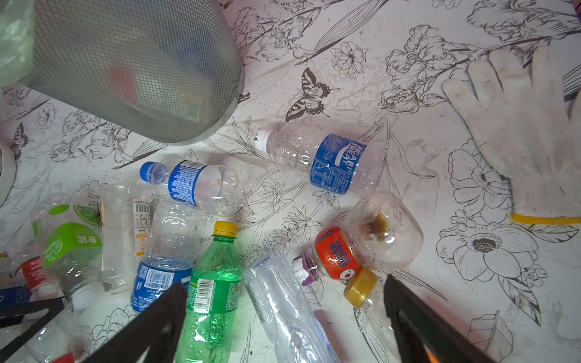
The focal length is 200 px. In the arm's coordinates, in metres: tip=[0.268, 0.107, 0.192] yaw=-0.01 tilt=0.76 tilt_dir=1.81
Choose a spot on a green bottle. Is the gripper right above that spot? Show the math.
Green bottle: pixel (204, 343)
Spot straight below the gripper: (315, 261)
Error right in the picture ≈ -0.116 m
Error up in the picture ≈ -0.078 m
Picture right, in the arm's axes = (cos(yaw), sin(yaw)) = (cos(-0.01), sin(-0.01)) = (1.000, -0.010)
Picture up, in the arm's axes = (-sin(yaw), cos(yaw)) = (0.010, 1.000)
Move = error right × picture right + error up × picture up = -0.116 × (1.000, -0.010) + (-0.078) × (0.010, 1.000) = (-0.117, -0.077) m
New position = tip + move = (0.268, 0.107) + (-0.117, -0.077) = (0.151, 0.030) m
Length of the move = √((-0.117)² + (-0.077)²) = 0.140 m
Lined up (within 0.02 m)? 0.140 ≥ 0.02, so no
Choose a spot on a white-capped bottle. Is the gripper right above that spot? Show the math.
White-capped bottle: pixel (337, 161)
Spot straight below the gripper: (315, 261)
Error right in the picture ≈ 0.031 m
Error up in the picture ≈ 0.101 m
Picture right, in the arm's axes = (cos(yaw), sin(yaw)) = (cos(-0.01), sin(-0.01)) = (1.000, -0.010)
Picture up, in the arm's axes = (-sin(yaw), cos(yaw)) = (0.010, 1.000)
Move = error right × picture right + error up × picture up = 0.031 × (1.000, -0.010) + 0.101 × (0.010, 1.000) = (0.032, 0.101) m
New position = tip + move = (0.268, 0.107) + (0.032, 0.101) = (0.300, 0.208) m
Length of the move = √(0.032² + 0.101²) = 0.106 m
Lined up (within 0.02 m)? 0.106 ≥ 0.02, so no
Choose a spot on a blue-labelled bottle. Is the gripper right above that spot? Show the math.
Blue-labelled bottle: pixel (198, 184)
Spot straight below the gripper: (315, 261)
Error right in the picture ≈ -0.141 m
Error up in the picture ≈ 0.084 m
Picture right, in the arm's axes = (cos(yaw), sin(yaw)) = (cos(-0.01), sin(-0.01)) = (1.000, -0.010)
Picture up, in the arm's axes = (-sin(yaw), cos(yaw)) = (0.010, 1.000)
Move = error right × picture right + error up × picture up = -0.141 × (1.000, -0.010) + 0.084 × (0.010, 1.000) = (-0.140, 0.085) m
New position = tip + move = (0.268, 0.107) + (-0.140, 0.085) = (0.128, 0.192) m
Length of the move = √((-0.140)² + 0.085²) = 0.164 m
Lined up (within 0.02 m)? 0.164 ≥ 0.02, so no
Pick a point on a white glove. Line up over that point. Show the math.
White glove: pixel (527, 138)
Spot straight below the gripper: (315, 261)
Error right in the picture ≈ 0.258 m
Error up in the picture ≈ 0.138 m
Picture right, in the arm's axes = (cos(yaw), sin(yaw)) = (cos(-0.01), sin(-0.01)) = (1.000, -0.010)
Picture up, in the arm's axes = (-sin(yaw), cos(yaw)) = (0.010, 1.000)
Move = error right × picture right + error up × picture up = 0.258 × (1.000, -0.010) + 0.138 × (0.010, 1.000) = (0.259, 0.135) m
New position = tip + move = (0.268, 0.107) + (0.259, 0.135) = (0.527, 0.242) m
Length of the move = √(0.259² + 0.135²) = 0.292 m
Lined up before the move (within 0.02 m)? 0.292 ≥ 0.02, so no
